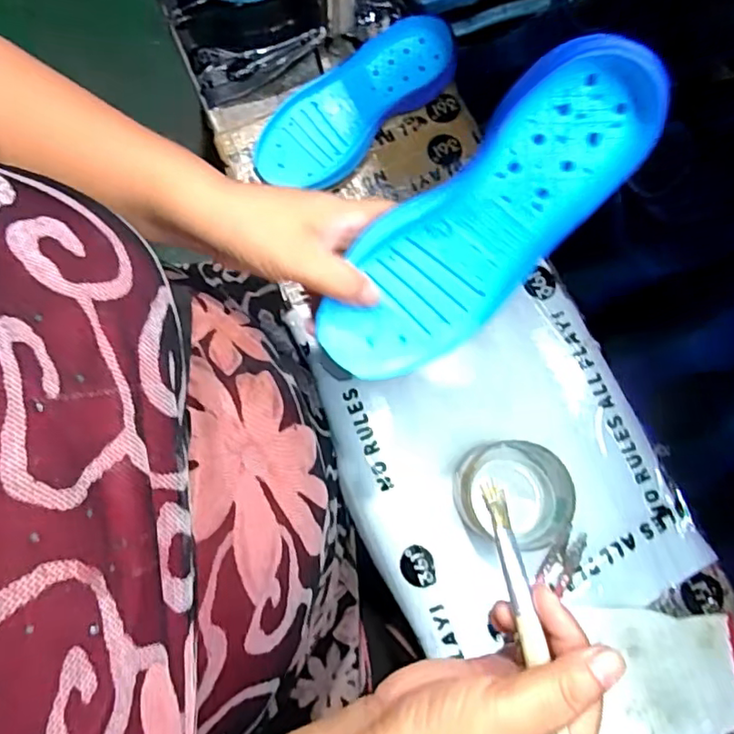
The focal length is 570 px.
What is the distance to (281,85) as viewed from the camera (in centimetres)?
56.2

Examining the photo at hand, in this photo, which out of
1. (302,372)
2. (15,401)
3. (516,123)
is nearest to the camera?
(15,401)

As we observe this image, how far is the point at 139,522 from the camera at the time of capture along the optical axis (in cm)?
22.2

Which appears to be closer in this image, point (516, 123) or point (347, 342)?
point (516, 123)

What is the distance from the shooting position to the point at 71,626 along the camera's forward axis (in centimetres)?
19.0

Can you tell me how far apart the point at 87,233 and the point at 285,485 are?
18.8 cm

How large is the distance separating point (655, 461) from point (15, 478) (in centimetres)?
49.0

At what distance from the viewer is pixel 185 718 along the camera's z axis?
0.238 meters

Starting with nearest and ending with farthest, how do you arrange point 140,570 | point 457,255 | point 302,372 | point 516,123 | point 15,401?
point 15,401 → point 140,570 → point 516,123 → point 457,255 → point 302,372

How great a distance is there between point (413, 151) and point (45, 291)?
0.433m

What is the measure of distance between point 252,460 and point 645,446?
1.164ft

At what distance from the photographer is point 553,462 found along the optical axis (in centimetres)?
45.2

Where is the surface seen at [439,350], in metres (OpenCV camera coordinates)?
(0.045, -0.011, 0.359)

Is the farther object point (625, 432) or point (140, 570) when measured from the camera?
point (625, 432)

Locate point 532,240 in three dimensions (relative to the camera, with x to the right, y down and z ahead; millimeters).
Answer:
(95, -73, 330)

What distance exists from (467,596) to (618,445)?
0.595 ft

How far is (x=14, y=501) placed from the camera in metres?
0.180

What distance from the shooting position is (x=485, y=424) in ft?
1.667

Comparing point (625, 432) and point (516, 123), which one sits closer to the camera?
point (516, 123)

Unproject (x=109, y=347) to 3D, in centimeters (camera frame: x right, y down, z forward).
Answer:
(-10.1, -0.8, 22.0)

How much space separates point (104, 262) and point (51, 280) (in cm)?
2.5

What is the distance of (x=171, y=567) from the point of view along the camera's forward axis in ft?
0.775

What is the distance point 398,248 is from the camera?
34.0 centimetres
